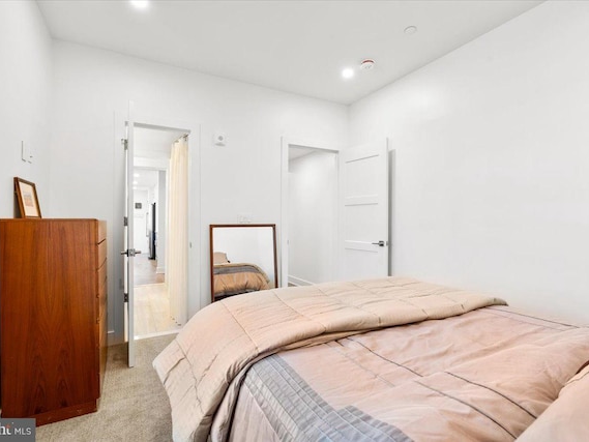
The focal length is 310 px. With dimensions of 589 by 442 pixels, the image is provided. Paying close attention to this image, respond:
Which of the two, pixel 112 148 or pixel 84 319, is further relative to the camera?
pixel 112 148

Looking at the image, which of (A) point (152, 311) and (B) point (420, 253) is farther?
(A) point (152, 311)

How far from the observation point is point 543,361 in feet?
3.12

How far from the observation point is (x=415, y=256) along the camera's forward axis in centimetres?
313

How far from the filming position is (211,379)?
3.99 ft

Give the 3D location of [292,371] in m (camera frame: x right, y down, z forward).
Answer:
(-0.01, 0.51, 1.05)

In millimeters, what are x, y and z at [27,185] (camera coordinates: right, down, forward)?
(-1746, -231, 2017)

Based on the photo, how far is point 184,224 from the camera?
3251 mm

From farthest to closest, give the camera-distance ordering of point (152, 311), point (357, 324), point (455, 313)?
1. point (152, 311)
2. point (455, 313)
3. point (357, 324)

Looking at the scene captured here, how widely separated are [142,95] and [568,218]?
362cm

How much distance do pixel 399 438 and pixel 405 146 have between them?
10.0ft

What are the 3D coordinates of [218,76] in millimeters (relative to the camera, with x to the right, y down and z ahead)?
(-811, -1560, 3314)

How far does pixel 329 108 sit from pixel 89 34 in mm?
2578

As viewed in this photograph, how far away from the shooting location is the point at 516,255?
233 cm

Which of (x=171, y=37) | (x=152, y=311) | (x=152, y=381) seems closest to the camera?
(x=152, y=381)

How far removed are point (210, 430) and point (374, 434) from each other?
2.41 feet

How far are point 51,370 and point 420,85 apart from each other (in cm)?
368

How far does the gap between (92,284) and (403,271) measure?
2760 millimetres

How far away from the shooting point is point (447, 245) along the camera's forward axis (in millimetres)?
2821

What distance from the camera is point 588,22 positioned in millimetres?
1967

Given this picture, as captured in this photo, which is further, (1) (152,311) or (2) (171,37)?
(1) (152,311)

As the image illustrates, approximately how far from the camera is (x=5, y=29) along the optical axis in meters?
1.67

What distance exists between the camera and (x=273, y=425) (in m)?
0.90
